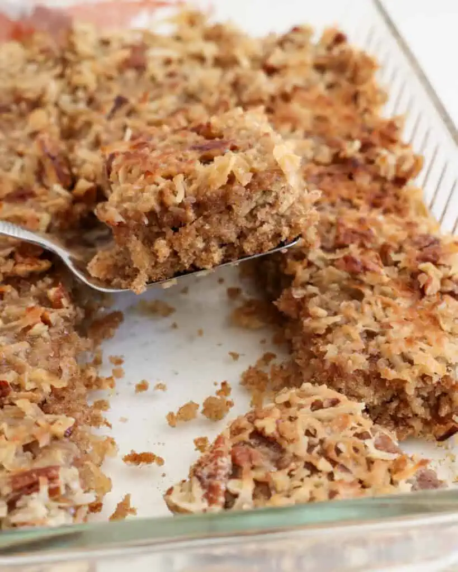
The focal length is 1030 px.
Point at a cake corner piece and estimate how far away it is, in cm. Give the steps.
Position in the image: (199, 198)
Opposite edges: (89, 265), (298, 162)
Size in pixels = √((298 − 89)² + (265 − 162)²) = 233 px
Actual size ≈ 7.0 cm
Distance from the camera = focal length × actual size / size in pixels = 1030 × 7.0 / 233 = 30.9 cm
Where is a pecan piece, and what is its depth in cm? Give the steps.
Position in the image: (33, 481)
Opposite edges: (11, 489), (58, 474)
Size in pixels = √((58 − 11)² + (489 − 474)²) = 49 px
Actual size ≈ 1.2 cm
Distance from the camera = focal length × actual size / size in pixels = 1030 × 1.2 / 49 = 25.2 cm
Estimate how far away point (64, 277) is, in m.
0.323
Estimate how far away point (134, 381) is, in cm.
32.8
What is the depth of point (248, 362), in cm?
33.4
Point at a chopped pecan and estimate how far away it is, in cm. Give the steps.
Position in the image: (215, 471)
Opposite edges: (211, 505), (219, 435)
Size in pixels = √((219 − 211)² + (505 − 435)²) = 70 px
Actual size ≈ 1.8 cm
Distance from the camera = focal length × actual size / size in pixels = 1030 × 1.8 / 70 = 26.5 cm
